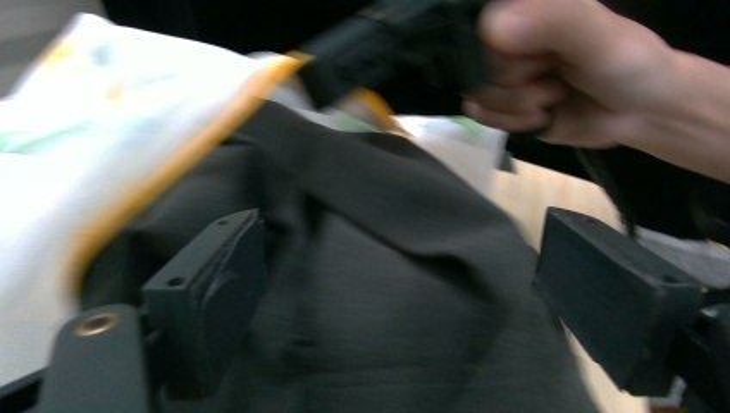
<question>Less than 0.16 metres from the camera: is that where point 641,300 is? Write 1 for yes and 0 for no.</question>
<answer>1</answer>
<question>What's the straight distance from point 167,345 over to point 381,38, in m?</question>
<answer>roughly 0.162 metres</answer>
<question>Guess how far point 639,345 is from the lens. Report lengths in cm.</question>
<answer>Maybe 6.9 centimetres.</answer>
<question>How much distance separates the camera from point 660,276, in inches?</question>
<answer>Around 2.7 inches.</answer>
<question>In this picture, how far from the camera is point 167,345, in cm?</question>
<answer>I'd estimate 6.6 centimetres.</answer>
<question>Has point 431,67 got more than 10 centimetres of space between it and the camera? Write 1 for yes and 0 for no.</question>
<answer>1</answer>
